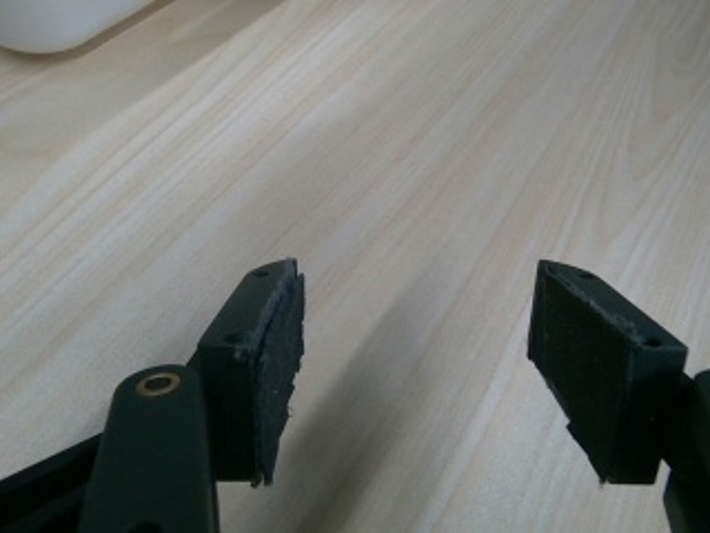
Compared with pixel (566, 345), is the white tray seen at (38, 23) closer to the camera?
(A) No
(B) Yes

(A) No

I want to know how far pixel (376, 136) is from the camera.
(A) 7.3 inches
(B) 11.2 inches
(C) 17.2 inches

(A) 7.3 inches

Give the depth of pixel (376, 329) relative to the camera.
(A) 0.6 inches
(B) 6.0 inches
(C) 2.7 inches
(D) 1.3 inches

(B) 6.0 inches

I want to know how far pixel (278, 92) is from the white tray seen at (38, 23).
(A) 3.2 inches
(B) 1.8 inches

(A) 3.2 inches

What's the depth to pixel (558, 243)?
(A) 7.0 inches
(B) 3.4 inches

(A) 7.0 inches

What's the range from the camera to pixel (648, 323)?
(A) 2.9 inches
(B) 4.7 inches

(A) 2.9 inches

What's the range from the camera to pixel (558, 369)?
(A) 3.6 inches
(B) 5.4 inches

(A) 3.6 inches

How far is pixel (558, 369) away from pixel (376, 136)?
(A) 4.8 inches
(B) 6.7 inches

(A) 4.8 inches

